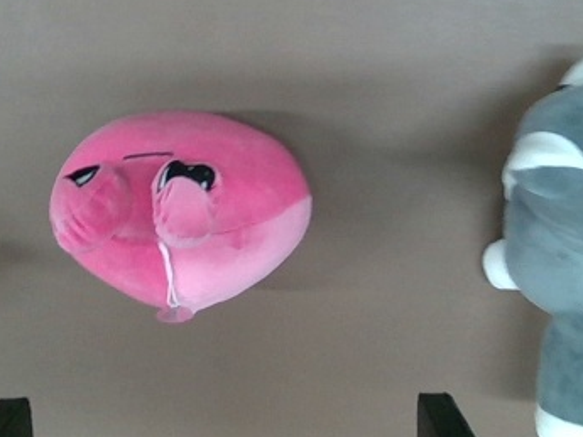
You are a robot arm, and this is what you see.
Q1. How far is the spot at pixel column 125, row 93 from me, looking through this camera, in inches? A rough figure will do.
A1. 22 inches.

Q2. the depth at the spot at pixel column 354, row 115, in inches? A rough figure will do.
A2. 21 inches.

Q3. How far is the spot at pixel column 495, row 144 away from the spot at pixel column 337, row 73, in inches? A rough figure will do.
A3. 5 inches.

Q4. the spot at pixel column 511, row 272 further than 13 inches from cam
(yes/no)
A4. Yes.

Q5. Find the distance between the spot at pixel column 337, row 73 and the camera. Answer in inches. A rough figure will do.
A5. 20 inches.

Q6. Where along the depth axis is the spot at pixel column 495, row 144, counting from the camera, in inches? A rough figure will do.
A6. 20 inches.

